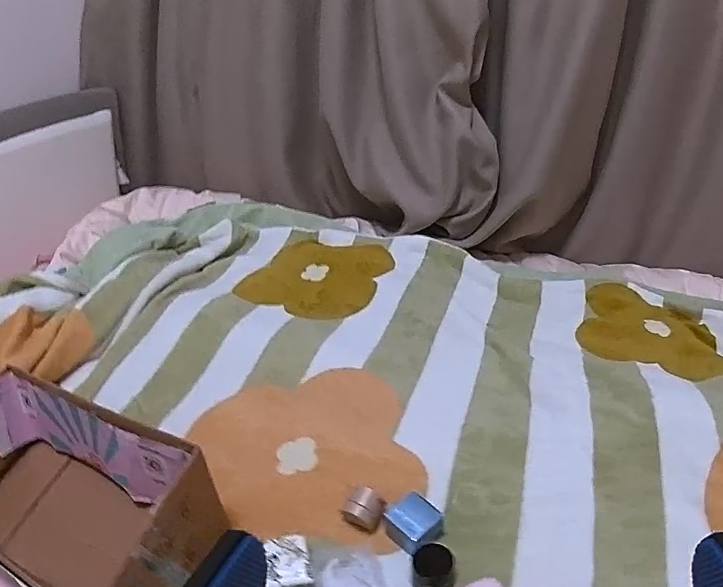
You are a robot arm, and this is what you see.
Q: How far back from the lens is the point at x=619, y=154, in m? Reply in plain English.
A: The distance from the camera to the point at x=619, y=154 is 0.891 m.
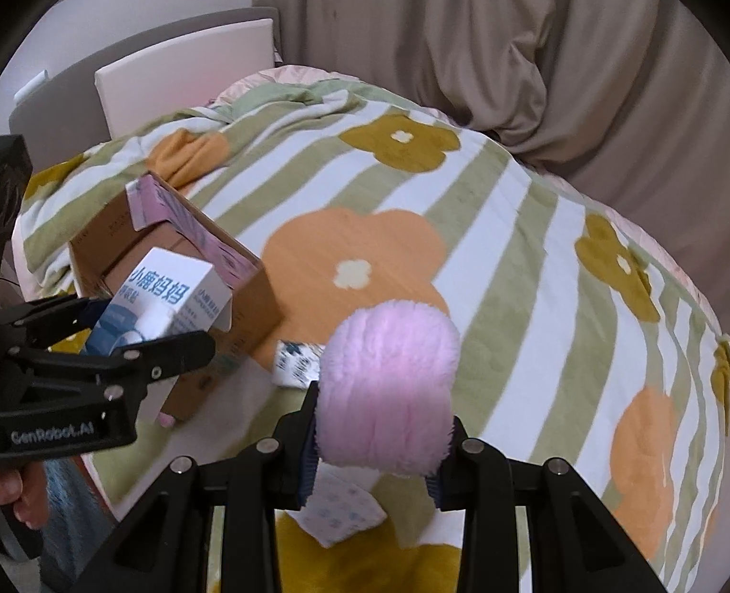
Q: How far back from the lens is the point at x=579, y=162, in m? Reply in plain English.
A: The distance from the camera to the point at x=579, y=162 is 0.615 m.
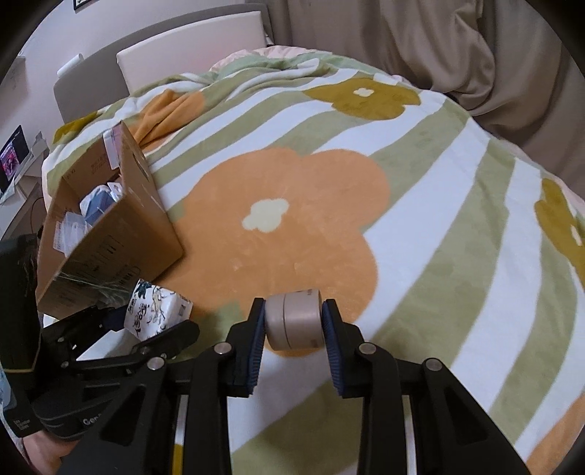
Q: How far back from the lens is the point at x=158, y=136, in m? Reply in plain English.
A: The distance from the camera to the point at x=158, y=136 is 0.440 m.
